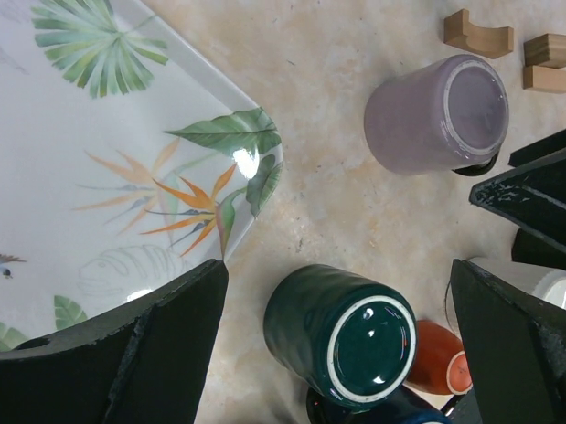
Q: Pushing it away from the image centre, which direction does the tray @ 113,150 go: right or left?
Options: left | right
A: left
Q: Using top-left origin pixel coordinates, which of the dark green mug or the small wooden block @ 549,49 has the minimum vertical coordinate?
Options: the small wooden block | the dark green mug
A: the small wooden block
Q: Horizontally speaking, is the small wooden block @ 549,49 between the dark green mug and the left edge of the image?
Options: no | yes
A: no
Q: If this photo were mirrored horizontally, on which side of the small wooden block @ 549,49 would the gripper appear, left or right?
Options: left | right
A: right
